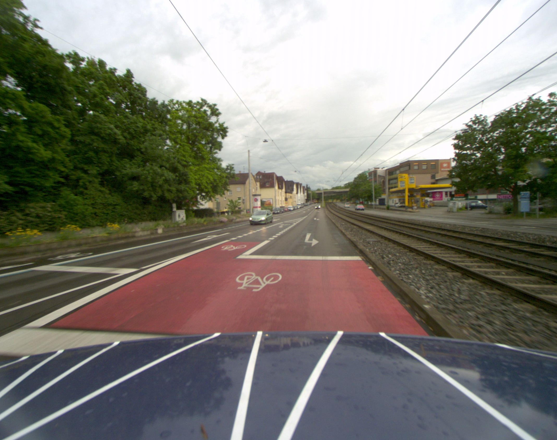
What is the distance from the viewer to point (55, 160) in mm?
11003

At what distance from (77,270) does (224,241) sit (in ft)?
22.0

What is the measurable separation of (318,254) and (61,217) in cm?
1405

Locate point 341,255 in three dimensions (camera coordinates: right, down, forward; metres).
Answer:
(2.03, 1.18, 8.18)

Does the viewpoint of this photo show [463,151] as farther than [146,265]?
Yes

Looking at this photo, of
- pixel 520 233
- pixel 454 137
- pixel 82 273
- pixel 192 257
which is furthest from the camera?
pixel 454 137

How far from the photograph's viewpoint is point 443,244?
1138cm

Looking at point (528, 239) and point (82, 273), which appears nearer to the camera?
point (82, 273)

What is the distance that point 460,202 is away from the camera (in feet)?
165

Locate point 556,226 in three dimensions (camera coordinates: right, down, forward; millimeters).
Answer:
(19951, 396, 18971)

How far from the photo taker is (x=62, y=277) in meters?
5.88

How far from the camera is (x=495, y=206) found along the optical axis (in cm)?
3666

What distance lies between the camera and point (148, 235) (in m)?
14.5

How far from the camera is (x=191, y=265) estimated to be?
729 centimetres

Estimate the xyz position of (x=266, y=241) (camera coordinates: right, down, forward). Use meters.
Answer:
(-0.62, 1.03, 11.44)

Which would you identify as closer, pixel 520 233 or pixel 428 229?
pixel 520 233

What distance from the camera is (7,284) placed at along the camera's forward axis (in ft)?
18.0

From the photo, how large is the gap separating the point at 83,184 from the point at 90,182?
1.64 feet

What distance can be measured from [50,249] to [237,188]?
179 feet

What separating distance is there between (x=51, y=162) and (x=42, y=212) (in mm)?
2701

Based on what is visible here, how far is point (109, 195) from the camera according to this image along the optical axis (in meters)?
17.3

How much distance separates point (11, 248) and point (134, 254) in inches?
156

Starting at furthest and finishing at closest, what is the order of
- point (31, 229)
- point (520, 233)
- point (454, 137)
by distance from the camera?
point (454, 137) → point (520, 233) → point (31, 229)
